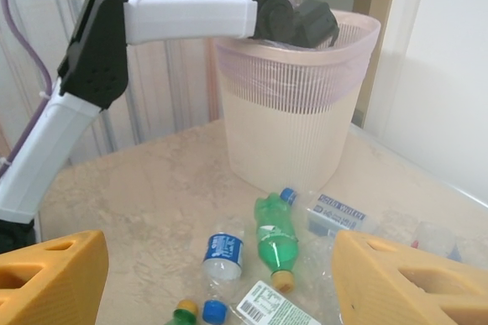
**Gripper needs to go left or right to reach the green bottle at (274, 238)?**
The answer is right.

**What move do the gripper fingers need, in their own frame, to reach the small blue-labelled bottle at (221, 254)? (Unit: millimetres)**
Should be 2 millimetres right, 300 millimetres down and 269 millimetres forward.

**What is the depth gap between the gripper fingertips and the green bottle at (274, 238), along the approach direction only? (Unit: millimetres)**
Something like 291 millimetres.

